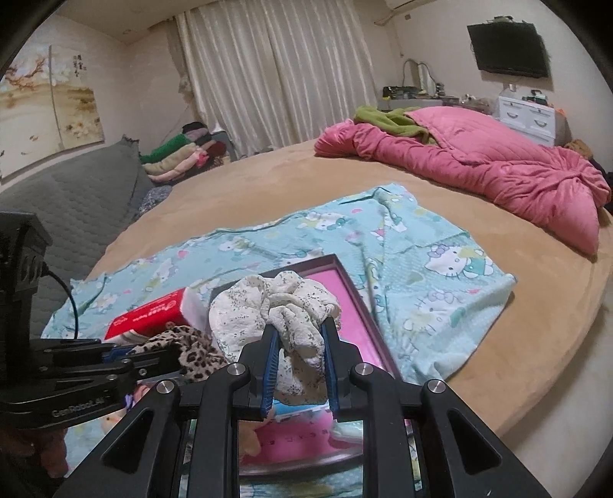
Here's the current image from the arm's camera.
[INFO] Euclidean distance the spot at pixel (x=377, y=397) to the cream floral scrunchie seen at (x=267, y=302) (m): 0.08
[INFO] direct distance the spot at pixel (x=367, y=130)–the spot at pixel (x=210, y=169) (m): 1.27
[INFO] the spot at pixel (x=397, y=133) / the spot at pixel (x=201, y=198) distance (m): 0.92
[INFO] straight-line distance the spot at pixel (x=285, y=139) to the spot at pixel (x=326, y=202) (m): 2.35
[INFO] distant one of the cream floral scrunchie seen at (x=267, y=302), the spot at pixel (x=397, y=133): spot at pixel (x=397, y=133)
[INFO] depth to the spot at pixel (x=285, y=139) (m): 2.58
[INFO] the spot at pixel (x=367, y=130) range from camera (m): 0.85
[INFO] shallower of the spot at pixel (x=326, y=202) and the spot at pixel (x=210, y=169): spot at pixel (x=326, y=202)
